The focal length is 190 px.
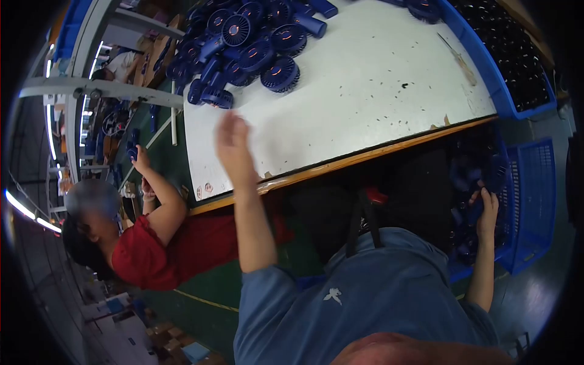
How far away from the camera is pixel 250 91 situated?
0.439 m

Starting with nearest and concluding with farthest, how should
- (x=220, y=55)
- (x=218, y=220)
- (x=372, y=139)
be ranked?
(x=372, y=139)
(x=220, y=55)
(x=218, y=220)

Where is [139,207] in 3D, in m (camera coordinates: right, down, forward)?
(-1.027, 0.178, 0.912)

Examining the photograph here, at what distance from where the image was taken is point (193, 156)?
54.3cm

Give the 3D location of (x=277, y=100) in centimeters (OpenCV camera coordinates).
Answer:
(-4.1, -18.5, 40.8)

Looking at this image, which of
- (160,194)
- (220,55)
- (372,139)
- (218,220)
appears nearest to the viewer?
(372,139)

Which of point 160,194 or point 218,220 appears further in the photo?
point 218,220

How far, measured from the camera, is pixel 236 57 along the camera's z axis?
1.232ft

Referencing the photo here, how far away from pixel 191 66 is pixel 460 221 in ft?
3.910

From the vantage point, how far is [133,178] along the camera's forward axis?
102.0 centimetres

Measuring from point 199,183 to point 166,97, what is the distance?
349 mm

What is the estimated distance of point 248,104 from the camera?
0.441 meters

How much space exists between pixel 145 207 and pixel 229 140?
74.7 centimetres

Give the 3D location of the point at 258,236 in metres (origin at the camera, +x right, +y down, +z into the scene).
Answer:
(-0.075, 0.112, 0.360)

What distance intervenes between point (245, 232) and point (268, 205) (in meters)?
0.670

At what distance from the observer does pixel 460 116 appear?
0.247m

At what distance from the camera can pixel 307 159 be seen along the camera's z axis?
385mm

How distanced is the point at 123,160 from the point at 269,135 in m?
1.719

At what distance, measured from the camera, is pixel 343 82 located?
34.2 centimetres

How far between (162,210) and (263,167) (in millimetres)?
398

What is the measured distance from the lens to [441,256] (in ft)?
1.120

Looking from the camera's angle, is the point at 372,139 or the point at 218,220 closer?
the point at 372,139
